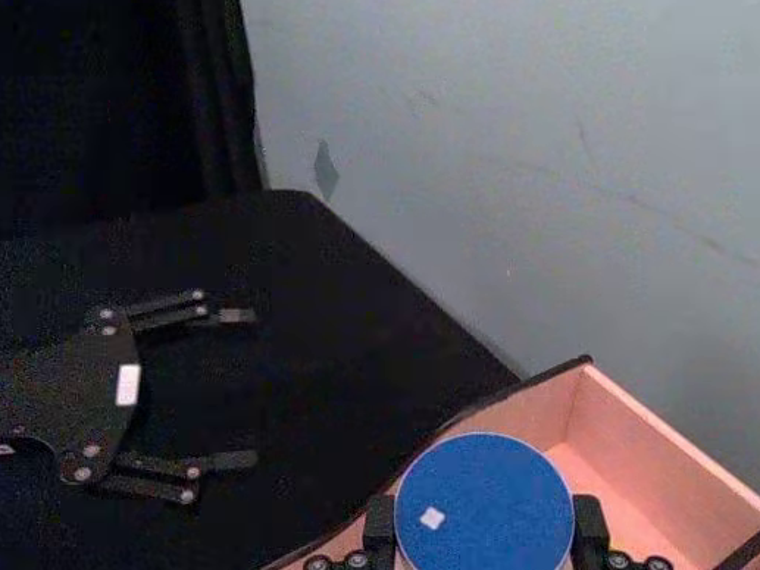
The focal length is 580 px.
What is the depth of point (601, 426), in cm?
28.4
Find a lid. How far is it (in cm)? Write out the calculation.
Position in the image: (484, 514)
Edges: (394, 517), (574, 517)
Size in pixels = 574 - 394 = 180 px
Real size ≈ 4.7 cm
Depth = focal length × real size / size in pixels = 580 × 4.7 / 180 = 15.1 cm
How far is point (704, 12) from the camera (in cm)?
26.8
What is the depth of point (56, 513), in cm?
35.2
